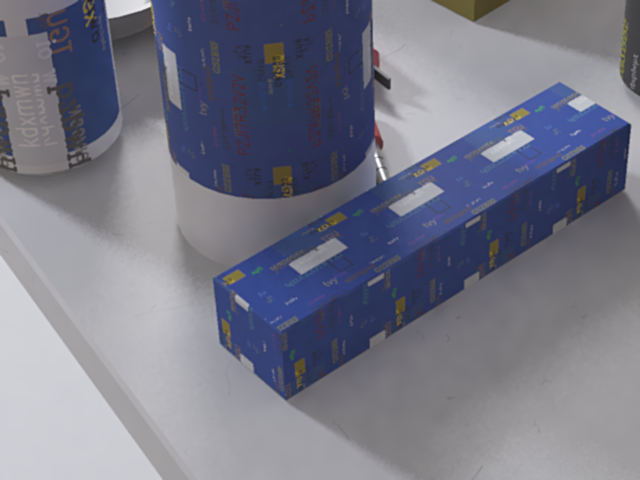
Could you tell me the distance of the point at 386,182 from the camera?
0.69 m

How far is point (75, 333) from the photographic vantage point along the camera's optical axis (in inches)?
27.53

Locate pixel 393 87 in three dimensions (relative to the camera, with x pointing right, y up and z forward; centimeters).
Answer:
(3.5, 7.3, 80.8)

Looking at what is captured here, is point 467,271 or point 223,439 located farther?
point 467,271

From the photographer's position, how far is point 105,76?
29.58 inches

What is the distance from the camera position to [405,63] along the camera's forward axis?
2.698ft

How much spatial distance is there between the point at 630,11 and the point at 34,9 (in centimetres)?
26.8

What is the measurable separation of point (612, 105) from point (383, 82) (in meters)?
0.11

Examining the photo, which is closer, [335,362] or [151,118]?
[335,362]

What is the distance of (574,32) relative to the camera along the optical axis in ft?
2.75

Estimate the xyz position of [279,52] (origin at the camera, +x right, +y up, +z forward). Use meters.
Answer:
(-0.015, 0.071, 0.639)

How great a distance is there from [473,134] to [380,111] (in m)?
0.09

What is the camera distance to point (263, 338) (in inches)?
25.36

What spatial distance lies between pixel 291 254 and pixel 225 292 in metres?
0.03

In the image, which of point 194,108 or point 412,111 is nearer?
point 194,108

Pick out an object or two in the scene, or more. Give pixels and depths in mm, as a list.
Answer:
- box (419, 238): 668 mm

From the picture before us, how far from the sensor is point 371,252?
0.66 metres

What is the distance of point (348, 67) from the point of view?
0.66 meters
